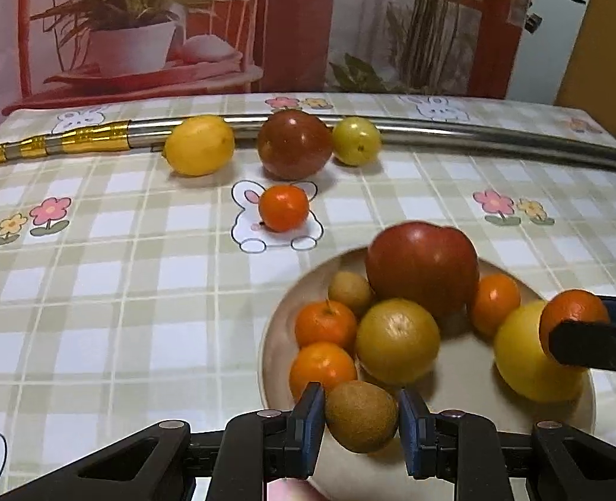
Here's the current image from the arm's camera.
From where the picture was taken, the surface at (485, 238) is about 13.9 inches away.
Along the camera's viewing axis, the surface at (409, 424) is 4.4 inches out.
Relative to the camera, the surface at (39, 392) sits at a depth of 8.8 inches.
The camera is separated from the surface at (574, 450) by 3.0 inches.
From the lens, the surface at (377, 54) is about 29.3 inches away.
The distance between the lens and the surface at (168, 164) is 16.1 inches.
